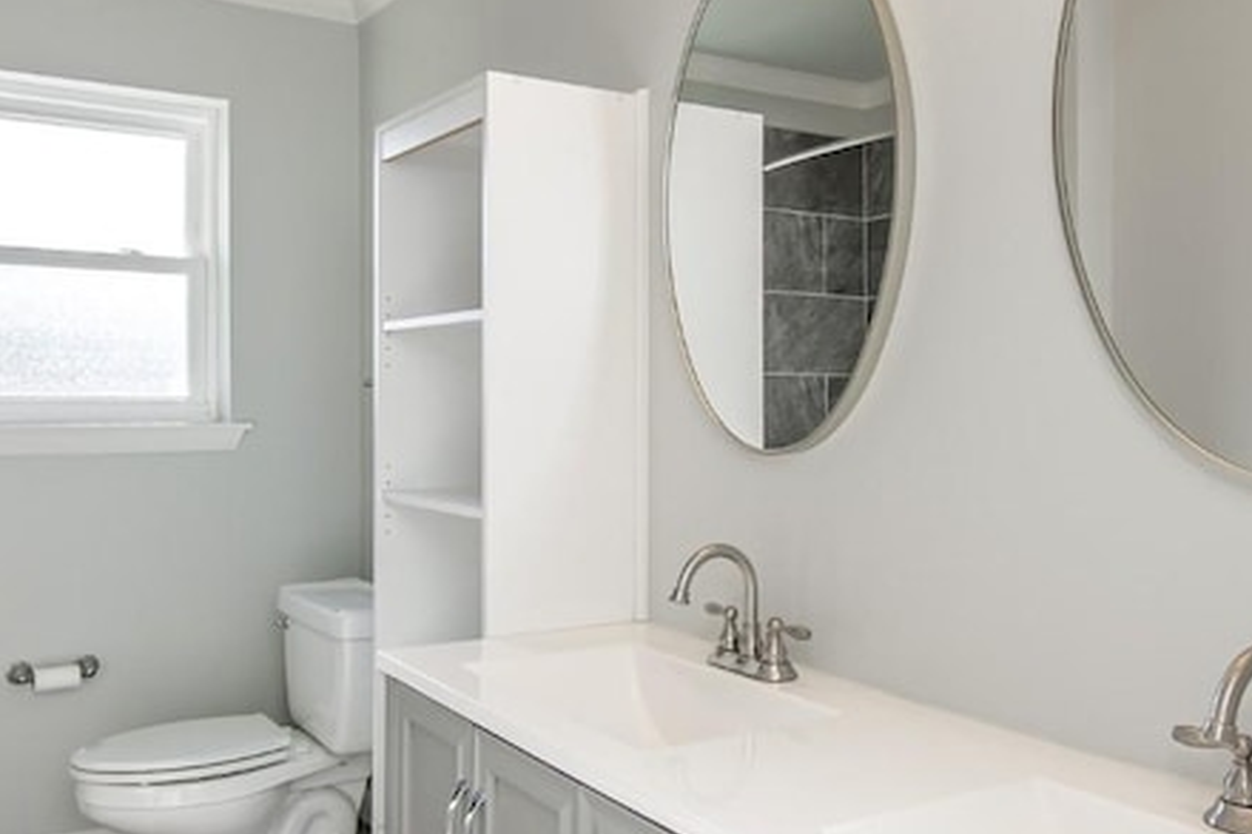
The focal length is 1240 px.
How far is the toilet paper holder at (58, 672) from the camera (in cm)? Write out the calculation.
Opposite edges: (5, 677), (101, 668)
Physical span ≈ 25.8 cm
Apparent span = √((101 - 5)² + (677 - 668)²) = 96 px
Distance = focal length × physical span / apparent span = 1240 × 25.8 / 96 = 333.2 cm
